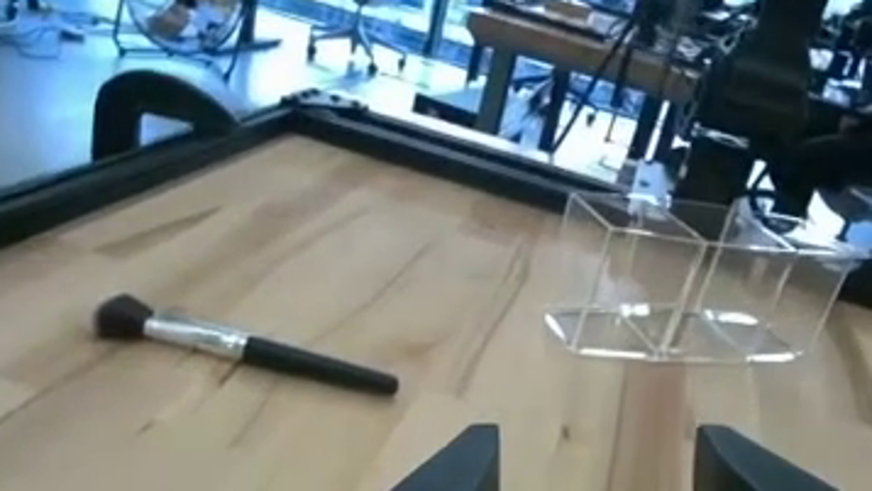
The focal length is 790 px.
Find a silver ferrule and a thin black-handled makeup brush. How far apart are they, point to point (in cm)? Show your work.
Silver ferrule: pixel (179, 330), depth ~ 36.8 cm
Thin black-handled makeup brush: pixel (130, 321), depth ~ 36.1 cm
Difference in the image plane ~ 2.0 cm
Depth difference = 36.8 - 36.1 = 0.7 cm
Straight-line distance = sqrt(difference in the image plane**2 + depth difference**2) = sqrt(2.0**2 + 0.7**2) = 2.1 cm
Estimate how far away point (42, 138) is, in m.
2.687
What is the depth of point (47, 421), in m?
0.303
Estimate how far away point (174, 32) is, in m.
3.890
